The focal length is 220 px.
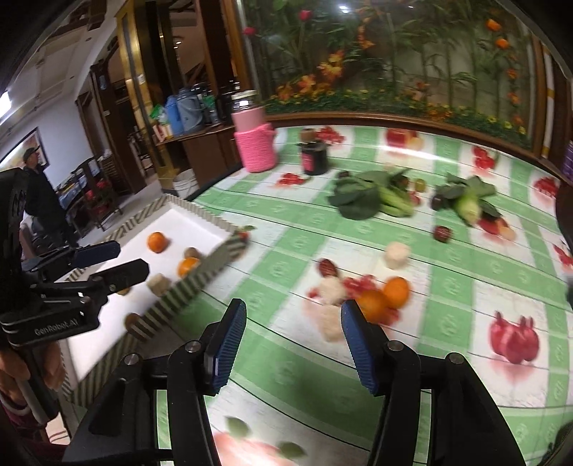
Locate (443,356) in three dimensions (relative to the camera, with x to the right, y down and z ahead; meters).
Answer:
(0.132, 0.096, 0.141)

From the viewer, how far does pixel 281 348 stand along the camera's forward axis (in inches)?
7.07

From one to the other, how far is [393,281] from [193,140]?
163.3 cm

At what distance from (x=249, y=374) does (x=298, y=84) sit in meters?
1.34

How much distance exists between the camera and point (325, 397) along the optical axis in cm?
14.2

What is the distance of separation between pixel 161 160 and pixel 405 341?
2.38 meters

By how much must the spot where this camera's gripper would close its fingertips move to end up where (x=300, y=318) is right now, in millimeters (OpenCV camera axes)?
(6, 31, 71)

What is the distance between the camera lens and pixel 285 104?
3.727 ft

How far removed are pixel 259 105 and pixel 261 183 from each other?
0.17 meters

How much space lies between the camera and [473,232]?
0.784 ft

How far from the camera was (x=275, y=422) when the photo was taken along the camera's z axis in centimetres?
13.0

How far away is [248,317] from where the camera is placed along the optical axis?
8.19 inches

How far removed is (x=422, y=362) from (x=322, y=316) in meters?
0.12

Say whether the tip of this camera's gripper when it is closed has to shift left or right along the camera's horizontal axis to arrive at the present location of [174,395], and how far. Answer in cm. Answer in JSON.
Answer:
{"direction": "left", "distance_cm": 3.6}

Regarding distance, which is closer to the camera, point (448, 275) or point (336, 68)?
point (448, 275)

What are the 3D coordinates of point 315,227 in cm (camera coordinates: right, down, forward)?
(3.1, -2.7, 29.6)

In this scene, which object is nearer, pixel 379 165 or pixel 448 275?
pixel 448 275

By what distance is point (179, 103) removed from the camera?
1.15 m

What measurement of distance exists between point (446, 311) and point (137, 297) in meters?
0.36

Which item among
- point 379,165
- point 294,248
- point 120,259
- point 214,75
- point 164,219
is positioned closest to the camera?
point 294,248

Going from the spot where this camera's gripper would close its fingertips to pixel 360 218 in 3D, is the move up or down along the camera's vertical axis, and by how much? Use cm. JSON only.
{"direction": "up", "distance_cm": 7.5}

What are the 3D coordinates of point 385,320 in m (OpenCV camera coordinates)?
(0.085, 0.068, 0.182)

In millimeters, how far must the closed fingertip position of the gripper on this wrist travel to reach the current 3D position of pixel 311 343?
71

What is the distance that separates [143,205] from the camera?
2.37 meters

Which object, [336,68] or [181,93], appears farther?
[181,93]

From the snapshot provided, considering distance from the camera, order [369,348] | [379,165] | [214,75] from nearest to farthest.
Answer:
[369,348] → [379,165] → [214,75]

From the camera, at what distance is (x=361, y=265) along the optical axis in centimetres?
23.5
